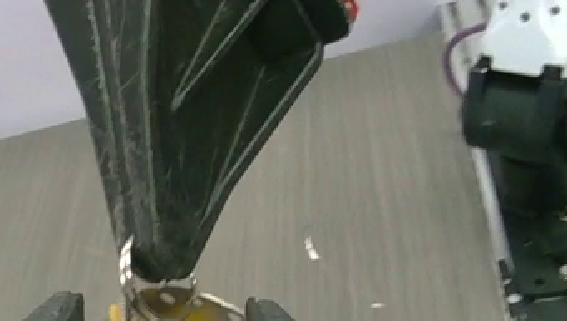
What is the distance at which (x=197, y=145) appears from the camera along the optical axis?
164 mm

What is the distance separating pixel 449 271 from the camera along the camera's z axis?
0.61m

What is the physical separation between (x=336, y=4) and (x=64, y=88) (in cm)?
79.9

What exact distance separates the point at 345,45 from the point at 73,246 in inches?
15.55

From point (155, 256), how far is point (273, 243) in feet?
1.77

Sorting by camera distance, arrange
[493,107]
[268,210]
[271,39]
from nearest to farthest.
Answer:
[271,39]
[493,107]
[268,210]

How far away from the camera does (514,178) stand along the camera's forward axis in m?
0.60

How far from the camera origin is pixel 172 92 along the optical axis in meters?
0.16

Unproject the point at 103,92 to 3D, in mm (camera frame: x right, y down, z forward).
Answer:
(-40, -15, 157)

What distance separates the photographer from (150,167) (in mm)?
149

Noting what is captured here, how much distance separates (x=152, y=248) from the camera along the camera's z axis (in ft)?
0.48

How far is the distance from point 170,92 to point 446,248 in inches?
19.74

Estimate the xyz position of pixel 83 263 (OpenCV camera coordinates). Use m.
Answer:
(-0.212, 0.109, 0.735)

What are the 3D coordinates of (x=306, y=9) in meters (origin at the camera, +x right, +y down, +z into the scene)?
(0.005, -0.039, 0.193)

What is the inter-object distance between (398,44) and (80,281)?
17.32 inches

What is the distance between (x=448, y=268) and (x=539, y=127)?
0.15 metres

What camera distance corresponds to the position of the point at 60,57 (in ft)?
2.95

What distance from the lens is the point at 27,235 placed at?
79.2 cm

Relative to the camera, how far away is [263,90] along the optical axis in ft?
0.62

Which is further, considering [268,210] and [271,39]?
[268,210]

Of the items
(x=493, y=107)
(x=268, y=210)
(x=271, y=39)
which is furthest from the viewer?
(x=268, y=210)
